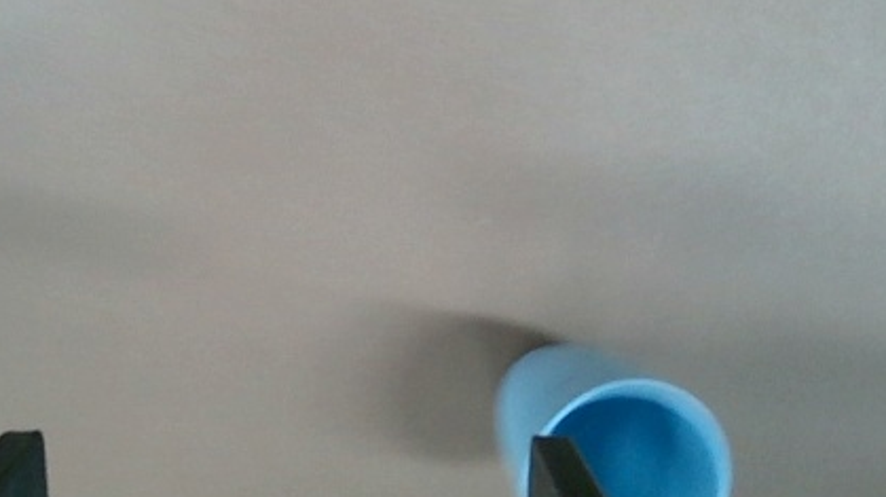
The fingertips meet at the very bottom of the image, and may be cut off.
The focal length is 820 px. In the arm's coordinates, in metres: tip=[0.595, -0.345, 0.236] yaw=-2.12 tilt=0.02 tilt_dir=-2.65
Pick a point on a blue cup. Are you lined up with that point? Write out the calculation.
Blue cup: at (654, 445)
Where the gripper would land: (309, 253)
Offset right in the image ≈ 0.150 m
Offset up in the image ≈ -0.078 m
Image right, in the arm's axes = (cos(yaw), sin(yaw)) = (cos(-2.12), sin(-2.12)) = (-0.522, -0.853)
Image up, in the arm's axes = (-sin(yaw), cos(yaw)) = (0.853, -0.522)
Move = offset right * image right + offset up * image up = 0.150 * (-0.522, -0.853) + (-0.078) * (0.853, -0.522) = (-0.145, -0.087) m
Target = tip + move = (0.595, -0.345) + (-0.145, -0.087) = (0.450, -0.432) m
Length of the move = sqrt((-0.145)^2 + (-0.087)^2) = 0.169 m
Lined up (within 0.02 m)? 0.169 >= 0.02, so no
